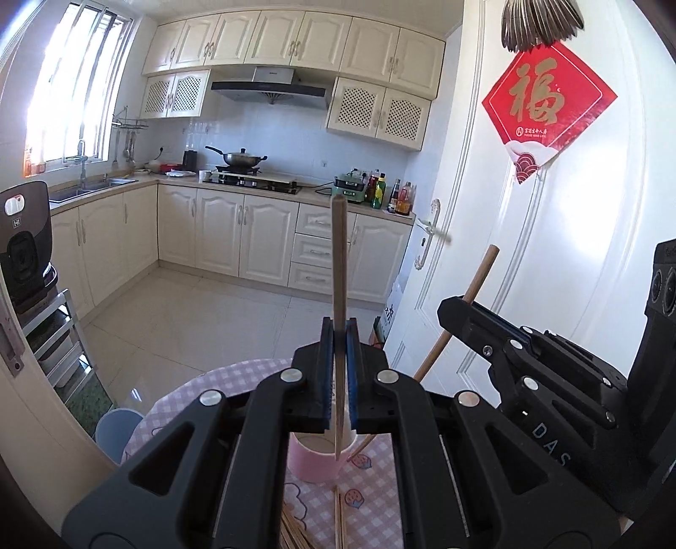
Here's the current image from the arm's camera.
> How far off is the floor located at (190, 313) from whoever took this picture? Answer in a sentence.
Its depth is about 1.5 meters.
> Give the 3D distance separating the tablecloth located at (372, 482) and the cabinets located at (237, 232). Tell me briefly.
Close to 1.8 meters.
> When you look at this photo, can you tell me which of the two, the tablecloth located at (372, 482) or the spot at (328, 459), is positioned farther away from the camera that took it? Answer in a sentence.
I'd go with the tablecloth located at (372, 482).
> camera distance: the cabinets located at (237, 232) less than the spot at (293, 373)? (Y/N)
N
